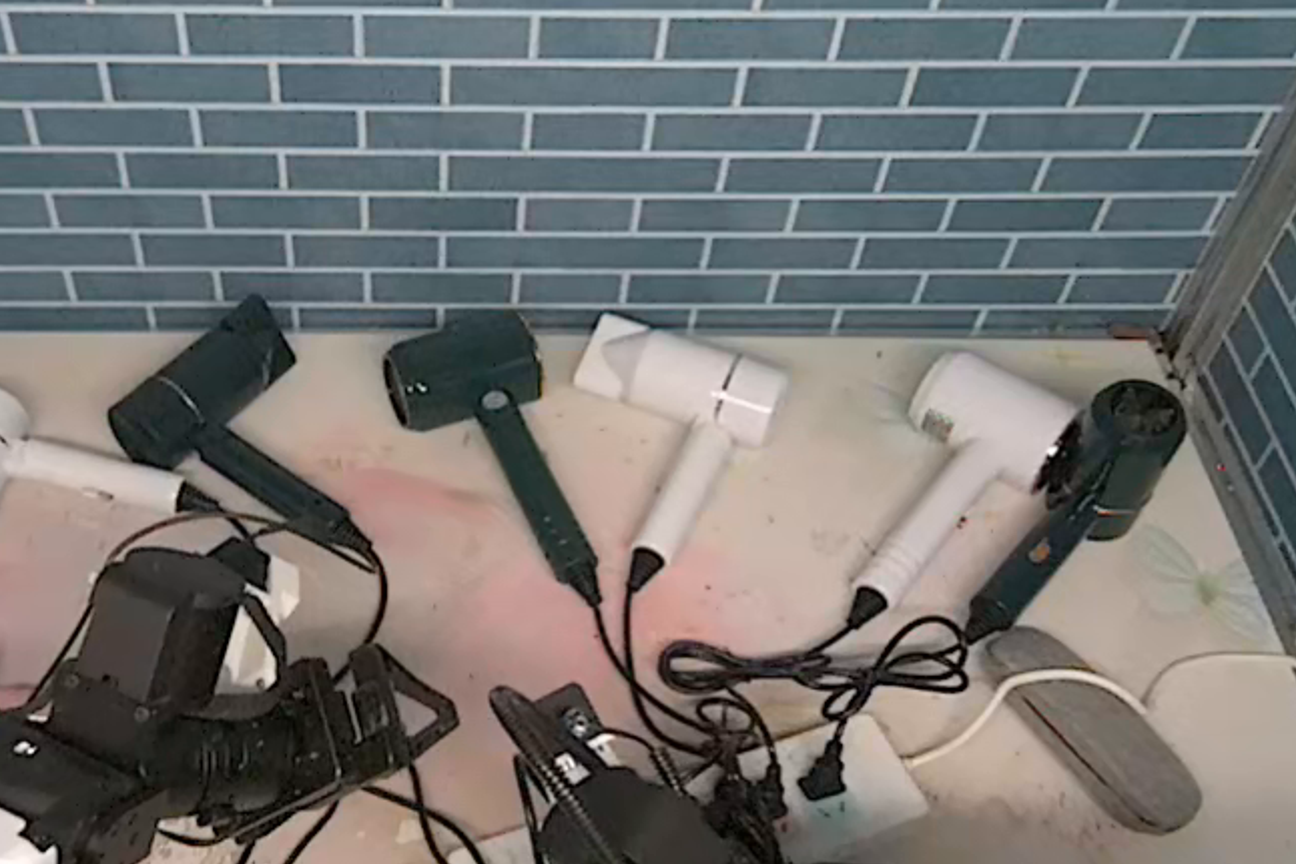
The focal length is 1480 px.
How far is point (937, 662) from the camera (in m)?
0.983
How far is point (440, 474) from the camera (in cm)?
114.1
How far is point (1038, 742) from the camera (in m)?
0.993
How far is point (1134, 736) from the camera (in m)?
0.979
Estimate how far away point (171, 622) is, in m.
0.638
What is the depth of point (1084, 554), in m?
1.075
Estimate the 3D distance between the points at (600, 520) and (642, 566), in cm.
5.7
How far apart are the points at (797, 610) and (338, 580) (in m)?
0.334
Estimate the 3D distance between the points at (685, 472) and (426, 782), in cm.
31.3
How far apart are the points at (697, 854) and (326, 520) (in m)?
0.492
